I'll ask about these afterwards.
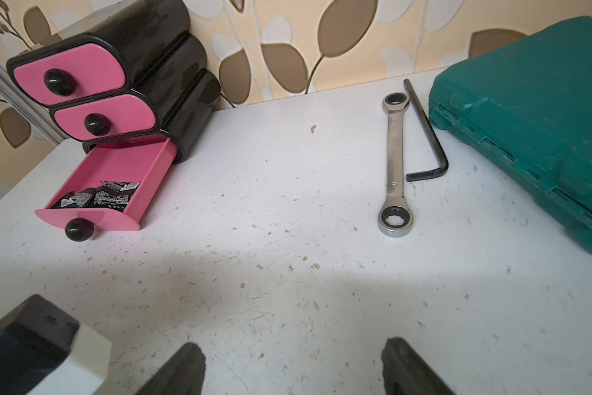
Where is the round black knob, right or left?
left
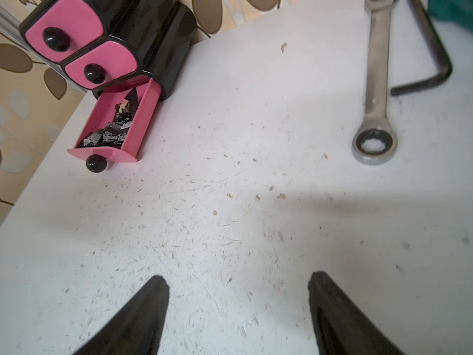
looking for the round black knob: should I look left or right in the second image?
left
